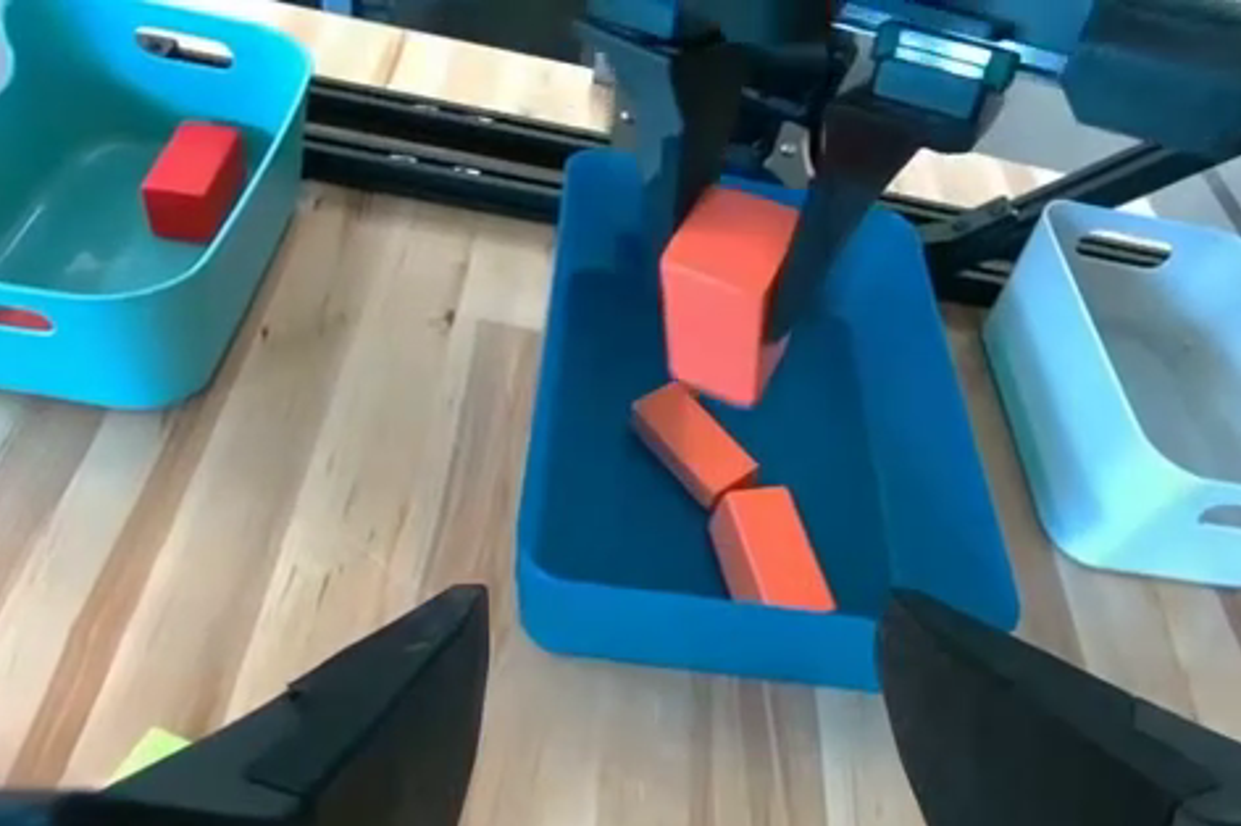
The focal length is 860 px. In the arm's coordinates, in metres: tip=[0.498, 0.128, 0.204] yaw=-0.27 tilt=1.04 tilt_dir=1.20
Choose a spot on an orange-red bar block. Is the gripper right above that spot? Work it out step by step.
Orange-red bar block: pixel (677, 424)
Where the gripper would land: below the picture
Offset right in the picture: about 0.047 m
Offset up in the picture: about 0.214 m
Picture right, in the arm's axes = (cos(yaw), sin(yaw)) = (cos(-0.27), sin(-0.27)) = (0.964, -0.267)
Picture up, in the arm's axes = (-sin(yaw), cos(yaw)) = (0.267, 0.964)
Move = offset right * picture right + offset up * picture up = 0.047 * (0.964, -0.267) + 0.214 * (0.267, 0.964) = (0.102, 0.194) m
New position = tip + move = (0.498, 0.128) + (0.102, 0.194) = (0.600, 0.322) m
Distance to move = sqrt(0.102^2 + 0.194^2) = 0.219 m
Lined up (within 0.02 m)? 0.219 >= 0.02, so no
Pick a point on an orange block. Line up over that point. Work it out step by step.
Orange block: pixel (763, 551)
Where the gripper would land: below the picture
Offset right in the picture: about 0.077 m
Offset up in the picture: about 0.141 m
Picture right, in the arm's axes = (cos(yaw), sin(yaw)) = (cos(-0.27), sin(-0.27)) = (0.964, -0.267)
Picture up, in the arm's axes = (-sin(yaw), cos(yaw)) = (0.267, 0.964)
Move = offset right * picture right + offset up * picture up = 0.077 * (0.964, -0.267) + 0.141 * (0.267, 0.964) = (0.112, 0.115) m
New position = tip + move = (0.498, 0.128) + (0.112, 0.115) = (0.610, 0.243) m
Distance to move = sqrt(0.112^2 + 0.115^2) = 0.161 m
Already lined up (within 0.02 m)? 0.161 >= 0.02, so no
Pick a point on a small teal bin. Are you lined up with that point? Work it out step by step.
Small teal bin: pixel (11, 232)
Where the gripper would land: below the picture
Offset right in the picture: about -0.273 m
Offset up in the picture: about 0.289 m
Picture right, in the arm's axes = (cos(yaw), sin(yaw)) = (cos(-0.27), sin(-0.27)) = (0.964, -0.267)
Picture up, in the arm's axes = (-sin(yaw), cos(yaw)) = (0.267, 0.964)
Move = offset right * picture right + offset up * picture up = -0.273 * (0.964, -0.267) + 0.289 * (0.267, 0.964) = (-0.186, 0.351) m
New position = tip + move = (0.498, 0.128) + (-0.186, 0.351) = (0.312, 0.479) m
Distance to move = sqrt((-0.186)^2 + 0.351^2) = 0.397 m
Lined up (within 0.02 m)? 0.397 >= 0.02, so no
